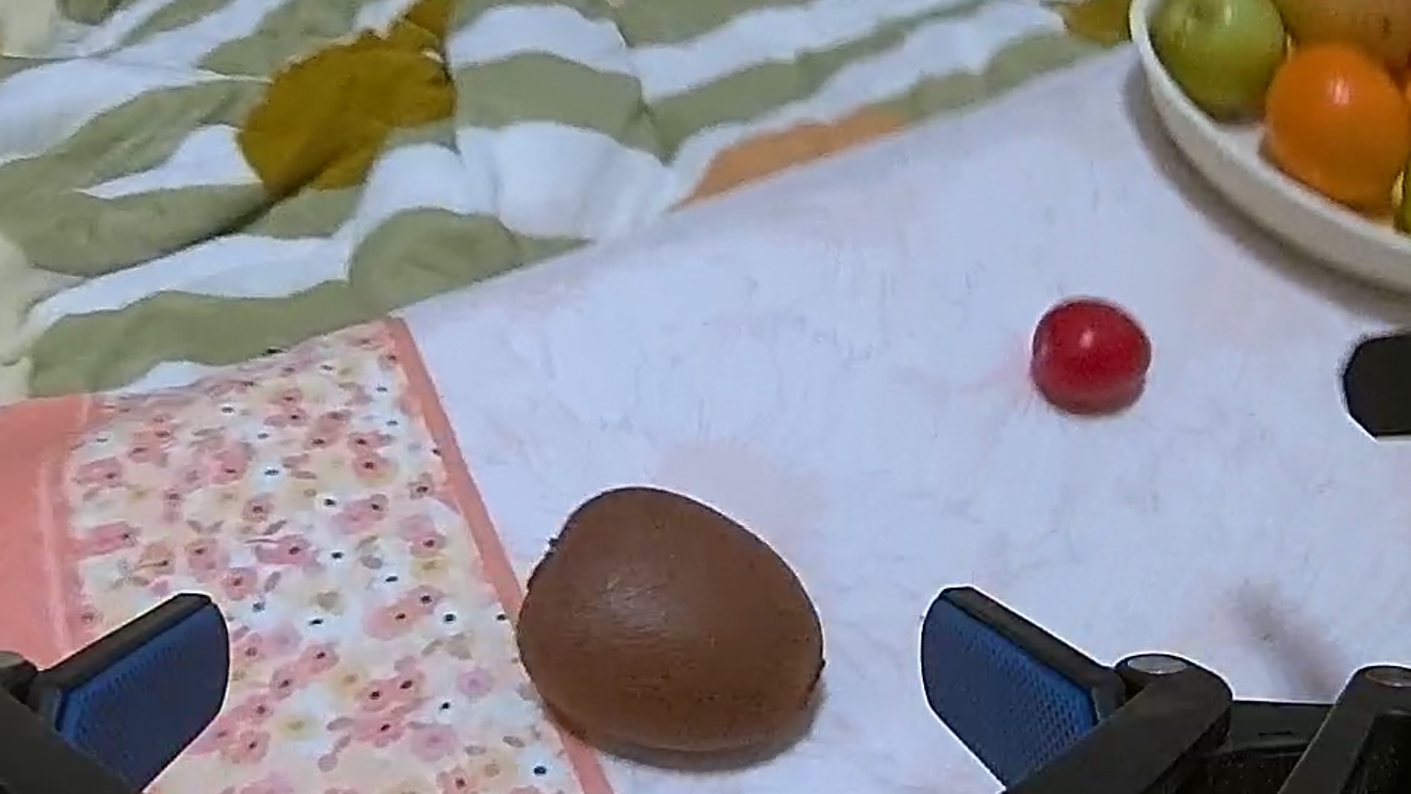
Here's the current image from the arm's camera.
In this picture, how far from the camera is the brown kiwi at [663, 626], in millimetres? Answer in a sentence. In camera coordinates, the brown kiwi at [663, 626] has a depth of 207mm.
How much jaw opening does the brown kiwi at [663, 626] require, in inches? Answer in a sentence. The width of the brown kiwi at [663, 626] is 2.5in.
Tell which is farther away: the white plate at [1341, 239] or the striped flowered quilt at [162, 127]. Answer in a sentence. When the white plate at [1341, 239] and the striped flowered quilt at [162, 127] are compared by camera distance, the farther is the striped flowered quilt.
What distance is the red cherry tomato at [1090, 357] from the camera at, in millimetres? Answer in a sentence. The distance between the lens and the red cherry tomato at [1090, 357] is 266mm.
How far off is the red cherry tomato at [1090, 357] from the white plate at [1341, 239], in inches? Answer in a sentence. As the crow flies, the white plate at [1341, 239] to the red cherry tomato at [1090, 357] is 4.4in.
